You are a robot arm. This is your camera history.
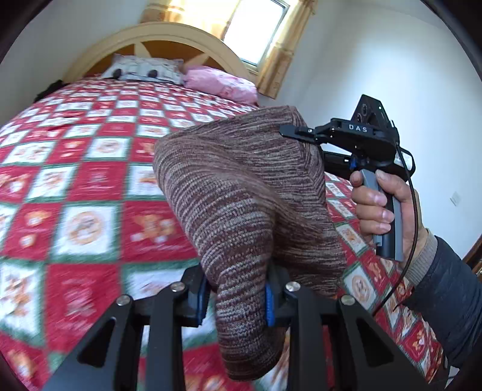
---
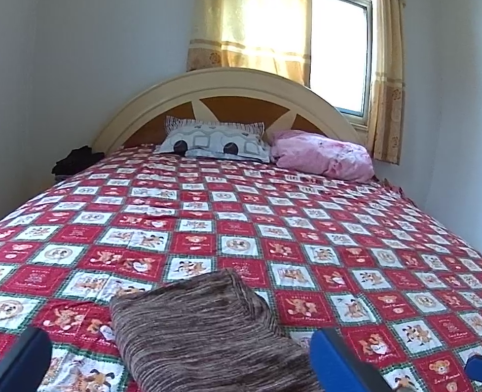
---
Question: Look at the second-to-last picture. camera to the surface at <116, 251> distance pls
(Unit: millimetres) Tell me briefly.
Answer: About 170 mm from the camera.

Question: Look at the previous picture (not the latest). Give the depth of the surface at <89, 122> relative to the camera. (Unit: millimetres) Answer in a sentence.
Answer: It's roughly 347 mm from the lens.

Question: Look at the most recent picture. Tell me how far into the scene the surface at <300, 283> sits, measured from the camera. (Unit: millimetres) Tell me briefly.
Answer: Around 539 mm.

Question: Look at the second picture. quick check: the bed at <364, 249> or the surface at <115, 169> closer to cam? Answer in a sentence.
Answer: I'd say the bed at <364, 249>.

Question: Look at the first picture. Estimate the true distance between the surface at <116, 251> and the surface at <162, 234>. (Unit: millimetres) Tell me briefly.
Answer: About 64 mm.

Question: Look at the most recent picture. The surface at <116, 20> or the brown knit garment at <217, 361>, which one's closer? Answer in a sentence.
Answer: The closer one is the brown knit garment at <217, 361>.

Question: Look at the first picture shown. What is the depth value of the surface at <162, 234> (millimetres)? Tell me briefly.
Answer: About 215 mm from the camera.

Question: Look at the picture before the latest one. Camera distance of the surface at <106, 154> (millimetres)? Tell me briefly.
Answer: Roughly 276 mm.

